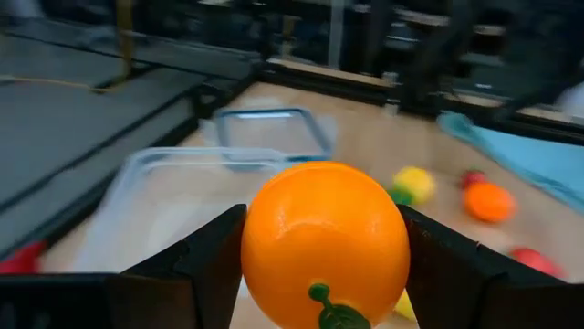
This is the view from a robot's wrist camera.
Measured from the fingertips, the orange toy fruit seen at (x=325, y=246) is 3.2 centimetres away.
